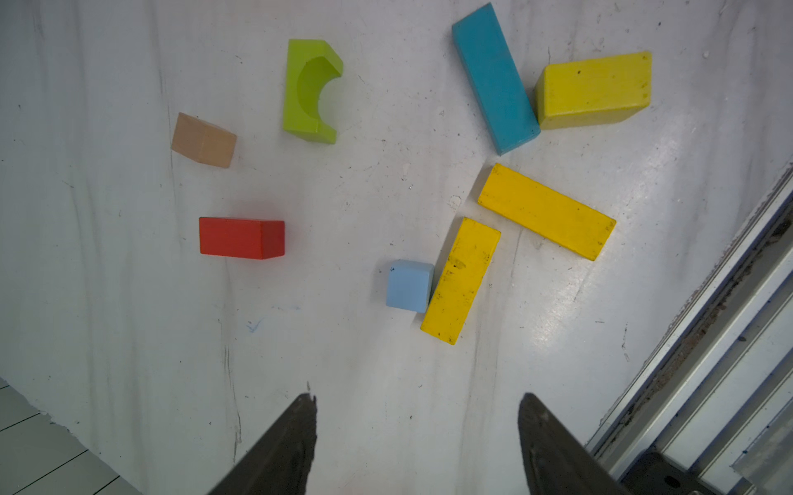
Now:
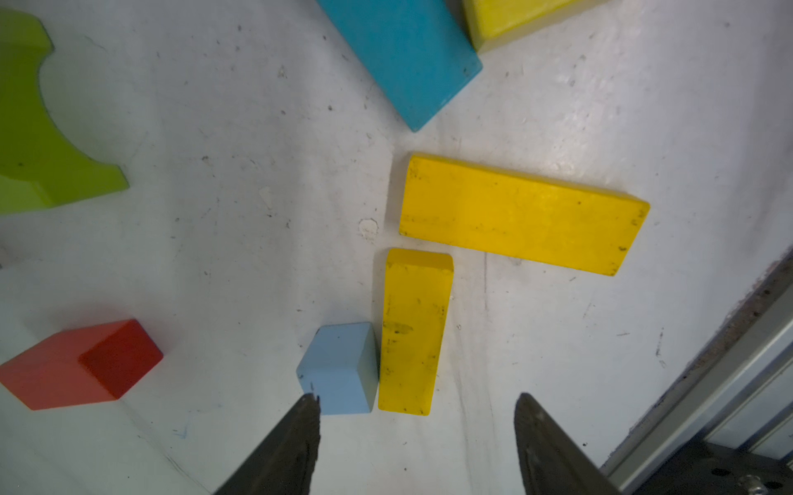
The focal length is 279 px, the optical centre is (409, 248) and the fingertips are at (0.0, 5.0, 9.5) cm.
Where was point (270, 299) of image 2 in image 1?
[376, 231]
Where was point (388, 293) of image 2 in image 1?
[458, 236]
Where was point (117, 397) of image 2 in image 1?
[260, 258]
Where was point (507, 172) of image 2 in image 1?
[542, 185]
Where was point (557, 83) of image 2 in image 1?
[574, 153]
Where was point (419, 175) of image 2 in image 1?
[498, 172]
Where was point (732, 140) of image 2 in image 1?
[664, 205]
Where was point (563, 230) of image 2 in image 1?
[567, 223]
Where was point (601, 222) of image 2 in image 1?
[589, 223]
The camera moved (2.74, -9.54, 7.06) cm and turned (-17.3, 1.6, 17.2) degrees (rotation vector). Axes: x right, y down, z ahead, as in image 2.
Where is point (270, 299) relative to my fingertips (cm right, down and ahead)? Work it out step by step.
Same point in image 1: (376, 231)
Lens distortion: small
Without the rotation = (376, 231) rotated by (17.3, -1.6, -17.2) degrees = (349, 156)
Parallax in y = 156 - 299 = -143 px
Pixels from centre = 156 - 248 = -92 px
Depth = (focal length * move down - pixels from centre * move ahead) / parallax = (279 * (-9.54) - (-92) * 7.06) / (-143) = (-2661.66 - (-649.52)) / (-143) = -2012.14 / (-143) = 14.1 cm
Right of the camera ~ -7.1 cm
Down from the camera ~ 2.4 cm
Offset = (right, down, depth) - fingertips = (-7.1, 2.4, 14.1) - (0.0, 5.0, 9.5) = (-7.1, -2.6, 4.6) cm
Would the fingertips close on that exact spot? no
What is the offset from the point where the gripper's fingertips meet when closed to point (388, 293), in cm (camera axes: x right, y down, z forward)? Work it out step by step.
Same point in image 1: (458, 236)
Lens distortion: small
Without the rotation = (458, 236) rotated by (17.3, -1.6, -17.2) degrees = (434, 135)
Parallax in y = 135 - 293 = -158 px
Pixels from centre = 135 - 248 = -113 px
Depth = (focal length * move down - pixels from centre * move ahead) / parallax = (279 * (-9.54) - (-113) * 7.06) / (-158) = (-2661.66 - (-797.78)) / (-158) = -1863.88 / (-158) = 11.8 cm
Right of the camera = (x - centre x) * depth / focal length = (388 - 409) * 11.8 / 279 = -0.9 cm
Down from the camera = (y - centre y) * depth / focal length = (293 - 248) * 11.8 / 279 = 1.9 cm
Offset = (right, down, depth) - fingertips = (-0.9, 1.9, 11.8) - (0.0, 5.0, 9.5) = (-0.9, -3.1, 2.3) cm
Would the fingertips close on that exact spot? no
